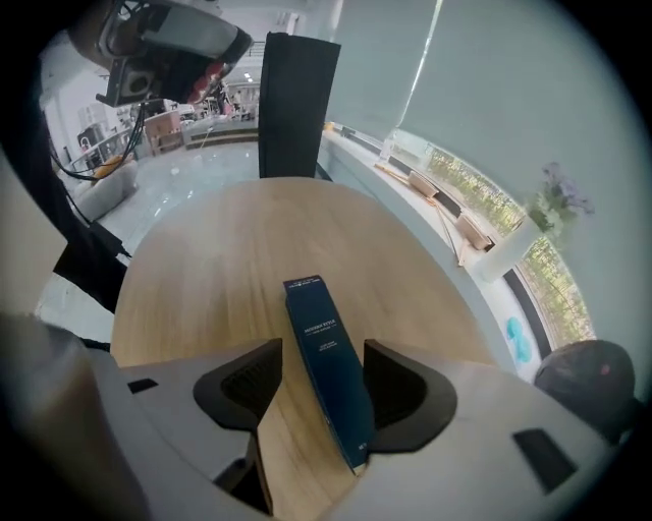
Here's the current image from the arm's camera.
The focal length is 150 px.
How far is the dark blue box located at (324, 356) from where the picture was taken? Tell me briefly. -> The range from the camera to the dark blue box located at (324, 356) is 4.5 in.
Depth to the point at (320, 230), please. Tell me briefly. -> From the viewpoint of this photo, the point at (320, 230) is 9.6 in away.
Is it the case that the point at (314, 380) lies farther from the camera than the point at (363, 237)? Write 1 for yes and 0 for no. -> 0
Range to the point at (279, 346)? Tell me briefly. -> The point at (279, 346) appears at a camera distance of 3.4 in.
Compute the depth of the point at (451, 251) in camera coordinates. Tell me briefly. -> The depth of the point at (451, 251) is 16.3 in.
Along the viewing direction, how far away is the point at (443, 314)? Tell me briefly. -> The distance between the lens and the point at (443, 314) is 7.2 in.
